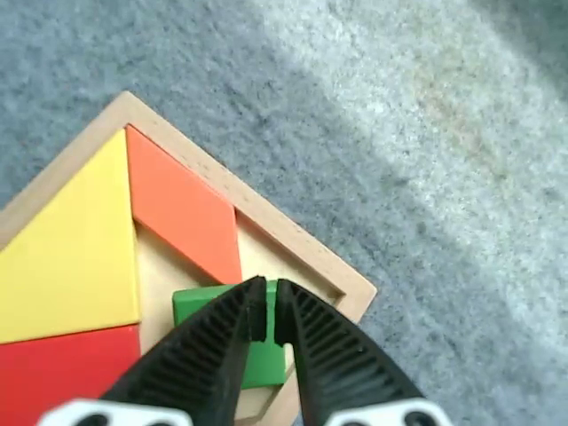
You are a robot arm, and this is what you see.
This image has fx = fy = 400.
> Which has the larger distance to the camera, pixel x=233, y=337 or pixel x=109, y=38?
Pixel x=109, y=38
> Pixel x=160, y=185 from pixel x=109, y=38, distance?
67 millimetres
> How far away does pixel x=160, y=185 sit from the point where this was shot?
144 millimetres
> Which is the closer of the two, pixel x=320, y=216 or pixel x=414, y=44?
Pixel x=320, y=216
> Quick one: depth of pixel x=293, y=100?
171 millimetres
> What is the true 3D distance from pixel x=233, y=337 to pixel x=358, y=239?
81 millimetres
